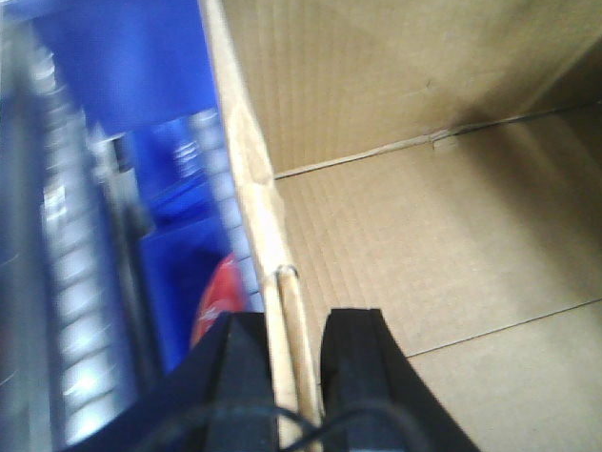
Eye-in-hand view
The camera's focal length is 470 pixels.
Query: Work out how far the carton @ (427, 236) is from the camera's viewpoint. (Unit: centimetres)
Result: around 32.9 cm
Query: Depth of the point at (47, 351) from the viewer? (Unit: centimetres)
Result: around 34.9 cm
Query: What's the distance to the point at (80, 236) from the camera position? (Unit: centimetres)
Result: around 42.7 cm
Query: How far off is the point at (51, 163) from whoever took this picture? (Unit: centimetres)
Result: around 46.8 cm
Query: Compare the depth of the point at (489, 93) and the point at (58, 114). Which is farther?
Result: the point at (58, 114)
